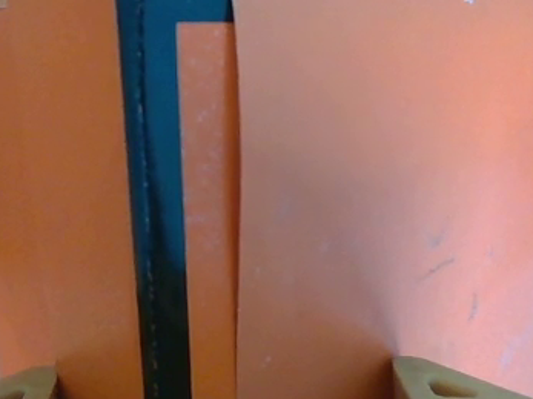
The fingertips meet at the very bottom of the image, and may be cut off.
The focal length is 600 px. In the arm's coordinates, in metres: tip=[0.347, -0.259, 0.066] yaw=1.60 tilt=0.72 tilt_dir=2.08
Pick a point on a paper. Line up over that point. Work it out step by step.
Paper: pixel (444, 209)
Going straight down, the gripper lands at: (223, 392)
Offset right in the image ≈ 0.025 m
Offset up in the image ≈ 0.029 m
Image right, in the arm's axes = (cos(yaw), sin(yaw)) = (cos(1.60), sin(1.60)) = (-0.029, 1.000)
Image up, in the arm's axes = (-sin(yaw), cos(yaw)) = (-1.000, -0.029)
Move = offset right × image right + offset up × image up = 0.025 × (-0.029, 1.000) + 0.029 × (-1.000, -0.029) = (-0.030, 0.024) m
Target = tip + move = (0.347, -0.259) + (-0.030, 0.024) = (0.317, -0.235) m
Distance to move = √((-0.030)² + 0.024²) = 0.038 m
Lined up before the move (within 0.02 m)? 0.038 ≥ 0.02, so no
